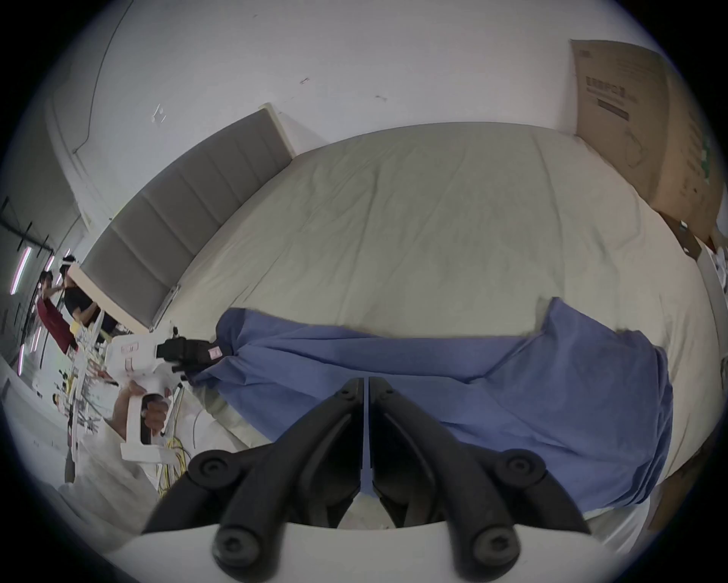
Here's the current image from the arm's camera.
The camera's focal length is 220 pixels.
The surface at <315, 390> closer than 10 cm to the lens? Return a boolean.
false
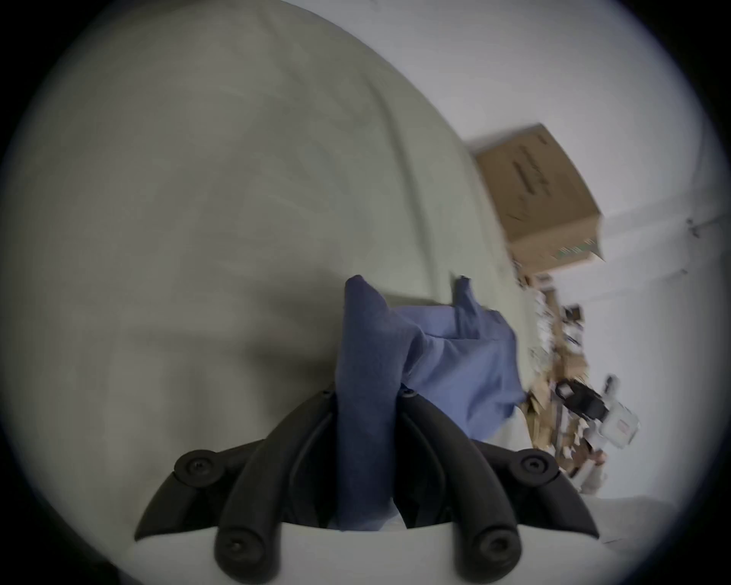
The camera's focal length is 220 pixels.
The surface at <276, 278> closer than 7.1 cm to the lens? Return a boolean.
false
